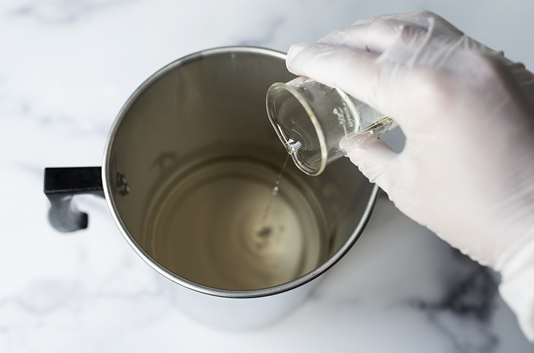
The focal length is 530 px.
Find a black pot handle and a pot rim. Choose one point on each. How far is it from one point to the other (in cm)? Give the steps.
Black pot handle: pixel (66, 192), depth ≈ 24.9 cm
Pot rim: pixel (158, 265), depth ≈ 22.7 cm
Offset across the image ≈ 5.6 cm
Depth offset = 24.9 - 22.7 = 2.2 cm
Total distance = √(offset across the image² + depth offset²) = √(5.6² + 2.2²) = 6.0 cm
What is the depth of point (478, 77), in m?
0.220
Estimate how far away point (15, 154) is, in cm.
34.6
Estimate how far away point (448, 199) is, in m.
0.225
